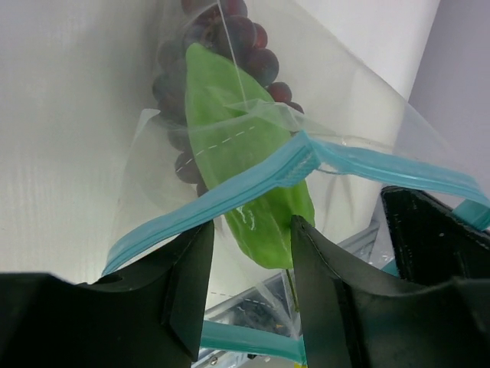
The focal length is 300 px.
For the fingers to line up with the light blue zip strip located at (302, 156), the hand should shift 1.6 cm right.
The camera sees the light blue zip strip located at (302, 156) at a depth of 9.7 cm.
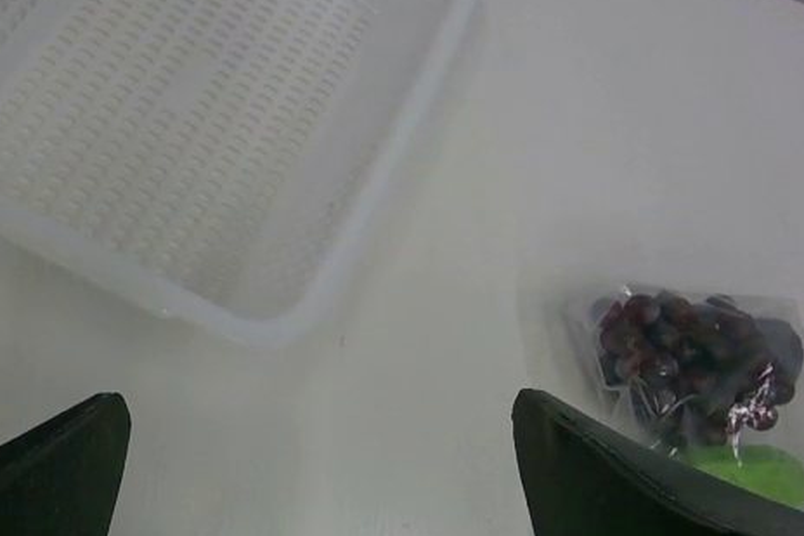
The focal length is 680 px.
For the fingers to line up with the perforated basket located at (172, 96), the hand should shift 9.5 cm left.
The camera sees the perforated basket located at (172, 96) at a depth of 43.6 cm.
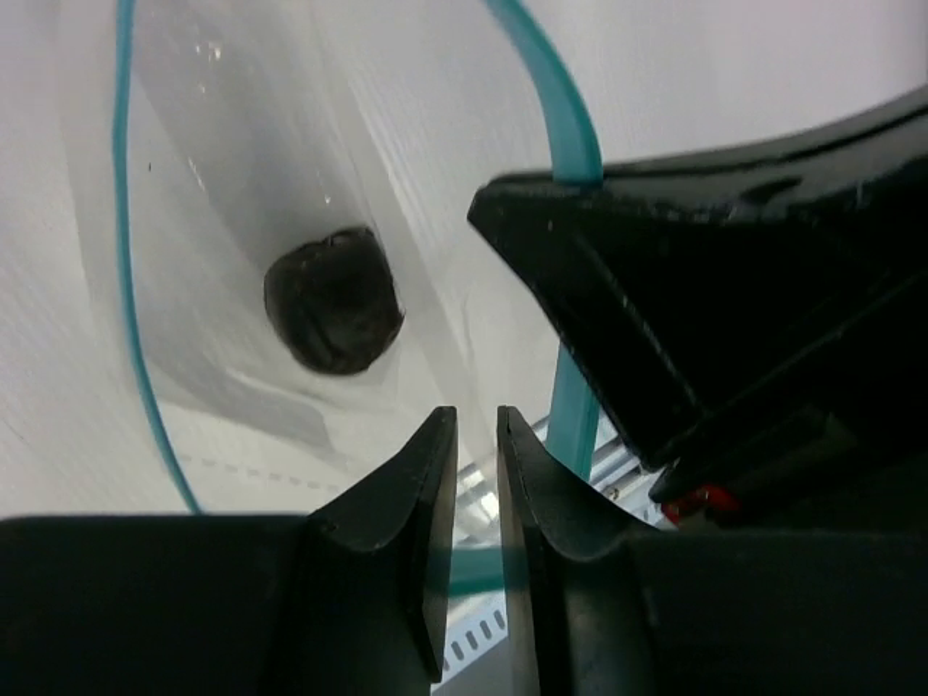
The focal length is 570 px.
For the fingers to line up with the blue strip located at (126, 47), the hand should shift 13.4 cm left.
The camera sees the blue strip located at (126, 47) at a depth of 21.3 cm.
